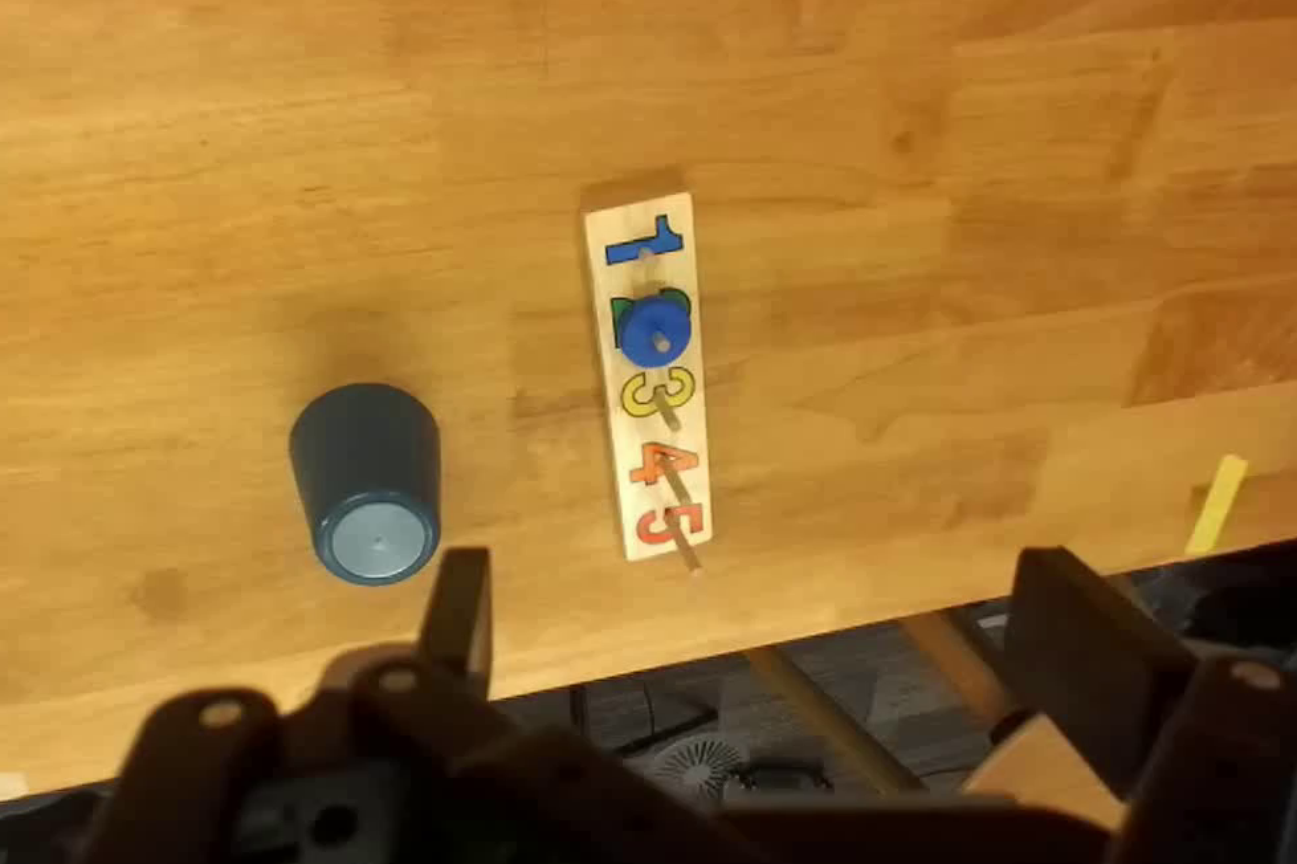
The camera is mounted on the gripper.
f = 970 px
Not the length, the width: how wide is the dark blue-grey cup at pixel column 368, row 457? Answer: Approximately 6.8 centimetres.
Wider than 4 centimetres? I mean the platform at pixel column 640, row 427. Answer yes or no. Answer: Yes.
Which sits further from the lens, the dark blue-grey cup at pixel column 368, row 457 or the platform at pixel column 640, row 427? Answer: The platform.
